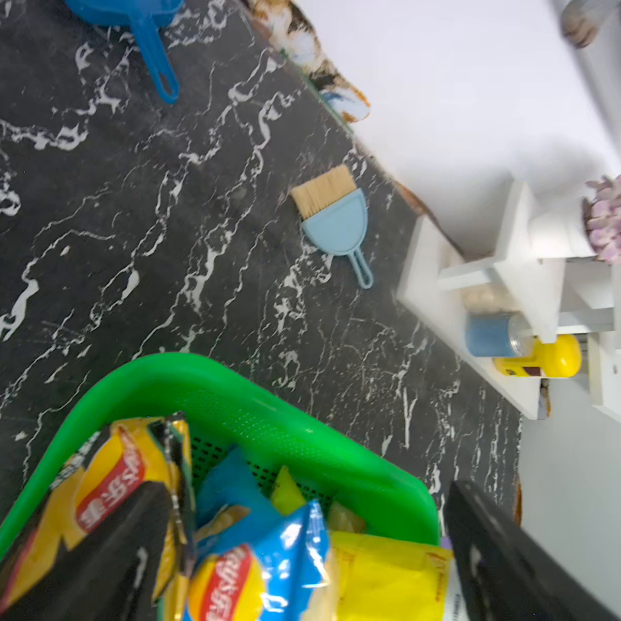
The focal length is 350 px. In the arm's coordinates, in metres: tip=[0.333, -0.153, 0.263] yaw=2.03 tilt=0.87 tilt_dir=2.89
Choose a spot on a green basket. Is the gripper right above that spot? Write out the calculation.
Green basket: pixel (161, 384)
Spot straight below the gripper: (193, 439)
Error right in the picture ≈ 0.003 m
Error up in the picture ≈ 0.021 m
Picture right, in the arm's axes = (cos(yaw), sin(yaw)) = (cos(2.03), sin(2.03)) = (-0.443, 0.896)
Picture up, in the arm's axes = (-sin(yaw), cos(yaw)) = (-0.896, -0.443)
Move = error right * picture right + error up * picture up = 0.003 * (-0.443, 0.896) + 0.021 * (-0.896, -0.443) = (-0.020, -0.007) m
Target = tip + move = (0.333, -0.153) + (-0.020, -0.007) = (0.313, -0.160) m
Length of the move = sqrt((-0.020)^2 + (-0.007)^2) = 0.021 m
Lined up (within 0.02 m)? 0.021 >= 0.02, so no
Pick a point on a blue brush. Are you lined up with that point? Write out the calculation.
Blue brush: pixel (329, 199)
Spot straight below the gripper: (193, 439)
Error right in the picture ≈ 0.221 m
Error up in the picture ≈ 0.231 m
Picture right, in the arm's axes = (cos(yaw), sin(yaw)) = (cos(2.03), sin(2.03)) = (-0.443, 0.896)
Picture up, in the arm's axes = (-sin(yaw), cos(yaw)) = (-0.896, -0.443)
Move = error right * picture right + error up * picture up = 0.221 * (-0.443, 0.896) + 0.231 * (-0.896, -0.443) = (-0.305, 0.096) m
Target = tip + move = (0.333, -0.153) + (-0.305, 0.096) = (0.028, -0.057) m
Length of the move = sqrt((-0.305)^2 + 0.096^2) = 0.320 m
Lined up (within 0.02 m)? 0.320 >= 0.02, so no
